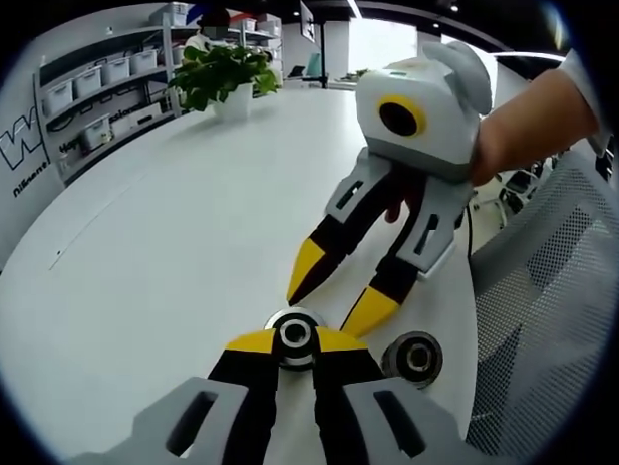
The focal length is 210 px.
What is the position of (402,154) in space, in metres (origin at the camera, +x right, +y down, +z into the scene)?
(0.060, -0.050, 0.121)

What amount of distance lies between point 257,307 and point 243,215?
0.120 m

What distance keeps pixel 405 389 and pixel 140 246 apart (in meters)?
0.280

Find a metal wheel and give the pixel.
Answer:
(295,335)

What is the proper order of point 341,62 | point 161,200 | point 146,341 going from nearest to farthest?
point 146,341 → point 161,200 → point 341,62

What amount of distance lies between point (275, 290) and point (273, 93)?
1444 millimetres

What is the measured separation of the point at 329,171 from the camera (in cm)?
31.7

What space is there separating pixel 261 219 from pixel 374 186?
0.136 meters

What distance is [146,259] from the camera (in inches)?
7.26

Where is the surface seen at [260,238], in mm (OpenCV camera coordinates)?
(-50, 6, 211)

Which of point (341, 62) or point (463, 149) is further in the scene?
point (341, 62)

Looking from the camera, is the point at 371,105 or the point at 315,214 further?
the point at 315,214

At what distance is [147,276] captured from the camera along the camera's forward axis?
16.8 centimetres

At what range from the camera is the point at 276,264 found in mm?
187

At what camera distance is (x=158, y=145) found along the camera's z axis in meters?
0.513

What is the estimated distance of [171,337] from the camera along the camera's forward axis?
0.419 ft

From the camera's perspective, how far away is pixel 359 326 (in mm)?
111

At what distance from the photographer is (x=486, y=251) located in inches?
6.93
